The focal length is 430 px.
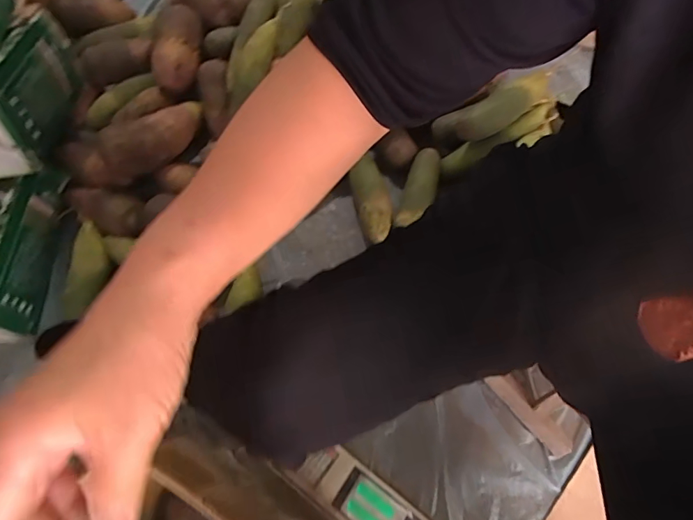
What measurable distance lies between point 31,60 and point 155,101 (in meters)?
0.189

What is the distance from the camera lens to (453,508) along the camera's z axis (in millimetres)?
606

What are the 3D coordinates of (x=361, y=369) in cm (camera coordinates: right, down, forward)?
(1.1, 8.1, 31.8)

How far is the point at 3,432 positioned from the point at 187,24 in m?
0.801

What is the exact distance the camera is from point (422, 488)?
1.993ft

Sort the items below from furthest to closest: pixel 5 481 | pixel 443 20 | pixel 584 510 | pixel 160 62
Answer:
1. pixel 160 62
2. pixel 584 510
3. pixel 443 20
4. pixel 5 481

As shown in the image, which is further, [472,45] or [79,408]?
[472,45]

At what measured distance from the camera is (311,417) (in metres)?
0.293

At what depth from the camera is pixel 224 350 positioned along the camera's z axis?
11.20 inches

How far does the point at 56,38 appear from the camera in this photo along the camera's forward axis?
735 mm

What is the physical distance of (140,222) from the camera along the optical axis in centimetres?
69.7

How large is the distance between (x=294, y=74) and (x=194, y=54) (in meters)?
0.671

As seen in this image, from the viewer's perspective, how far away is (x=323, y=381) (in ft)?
1.003

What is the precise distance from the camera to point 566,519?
0.611 m

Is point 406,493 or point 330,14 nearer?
point 330,14

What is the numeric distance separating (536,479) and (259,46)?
2.668 feet

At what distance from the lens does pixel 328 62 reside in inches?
9.43

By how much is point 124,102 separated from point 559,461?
968 mm

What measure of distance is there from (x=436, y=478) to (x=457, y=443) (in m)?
0.059

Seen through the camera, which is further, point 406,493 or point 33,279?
point 33,279

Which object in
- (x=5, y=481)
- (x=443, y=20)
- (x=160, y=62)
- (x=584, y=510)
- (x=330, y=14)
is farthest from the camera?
(x=160, y=62)

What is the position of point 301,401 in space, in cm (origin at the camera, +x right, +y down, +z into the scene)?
(-3.1, 9.7, 29.5)

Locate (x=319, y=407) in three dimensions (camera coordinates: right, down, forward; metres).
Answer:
(-0.019, 0.102, 0.298)
